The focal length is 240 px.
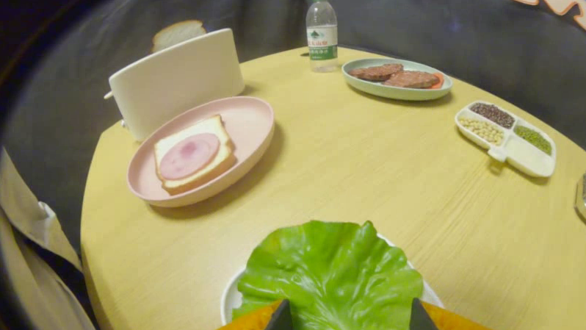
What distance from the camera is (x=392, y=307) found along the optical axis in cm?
10.8

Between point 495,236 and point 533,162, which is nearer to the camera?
point 495,236

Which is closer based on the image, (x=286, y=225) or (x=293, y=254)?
(x=293, y=254)

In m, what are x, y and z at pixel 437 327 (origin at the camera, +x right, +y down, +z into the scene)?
(0.065, 0.088, 0.073)

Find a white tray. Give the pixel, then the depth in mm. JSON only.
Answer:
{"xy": [230, 300], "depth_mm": 153}

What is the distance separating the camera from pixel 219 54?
1.182ft

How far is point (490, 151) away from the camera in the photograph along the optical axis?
207 millimetres

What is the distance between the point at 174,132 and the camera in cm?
34.6

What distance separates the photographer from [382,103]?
35.6 cm

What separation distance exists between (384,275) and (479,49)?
641 mm

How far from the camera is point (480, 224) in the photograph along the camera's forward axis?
0.163 metres

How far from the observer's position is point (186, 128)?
1.164ft

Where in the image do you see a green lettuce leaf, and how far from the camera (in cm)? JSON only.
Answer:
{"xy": [338, 298], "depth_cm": 11.8}

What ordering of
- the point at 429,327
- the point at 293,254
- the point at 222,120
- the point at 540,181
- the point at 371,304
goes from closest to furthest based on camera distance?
the point at 429,327 → the point at 371,304 → the point at 293,254 → the point at 540,181 → the point at 222,120

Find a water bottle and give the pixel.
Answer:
(322, 32)

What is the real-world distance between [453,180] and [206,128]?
1.035 feet

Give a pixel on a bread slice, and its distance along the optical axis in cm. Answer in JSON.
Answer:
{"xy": [214, 131], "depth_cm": 31.2}

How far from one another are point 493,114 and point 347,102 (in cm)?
23.6

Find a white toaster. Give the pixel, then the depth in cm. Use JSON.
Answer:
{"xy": [177, 85], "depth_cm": 35.0}

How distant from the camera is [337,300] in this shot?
11.7 cm

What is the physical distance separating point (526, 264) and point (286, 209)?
0.781 feet

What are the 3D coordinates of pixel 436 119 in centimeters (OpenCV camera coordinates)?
(20.1, -8.7, 30.3)

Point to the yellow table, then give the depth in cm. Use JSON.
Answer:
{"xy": [364, 173], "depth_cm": 24.1}
